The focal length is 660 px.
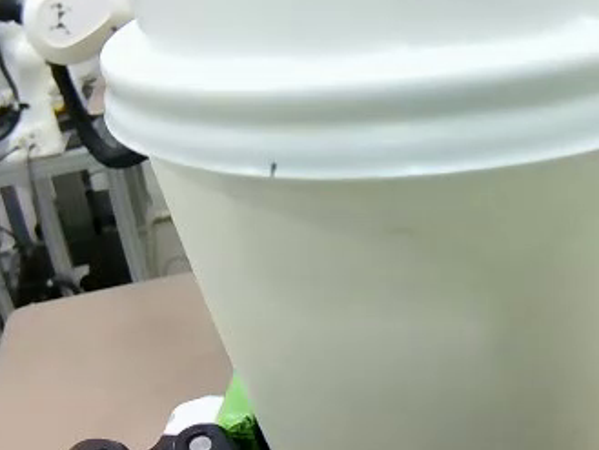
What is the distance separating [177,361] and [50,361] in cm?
19.3

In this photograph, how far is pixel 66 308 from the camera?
0.992 m

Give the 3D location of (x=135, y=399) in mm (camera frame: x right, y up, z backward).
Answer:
(-204, -214, -782)

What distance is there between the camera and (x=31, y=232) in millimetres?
2625

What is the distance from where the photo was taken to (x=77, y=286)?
2.350m

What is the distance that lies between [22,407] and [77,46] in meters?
0.476

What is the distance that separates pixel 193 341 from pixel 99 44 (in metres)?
0.438

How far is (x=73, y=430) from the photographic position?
2.424 feet

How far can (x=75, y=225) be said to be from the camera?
2.829 metres

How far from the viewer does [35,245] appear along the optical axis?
8.497 ft

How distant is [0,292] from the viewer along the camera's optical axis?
232.1 centimetres

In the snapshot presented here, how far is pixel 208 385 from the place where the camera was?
788mm

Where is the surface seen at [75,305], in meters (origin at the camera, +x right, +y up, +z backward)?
(-0.353, -0.128, -1.001)

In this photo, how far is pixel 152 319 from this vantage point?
936mm

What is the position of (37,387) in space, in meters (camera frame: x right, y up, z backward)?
(-0.352, -0.217, -0.823)
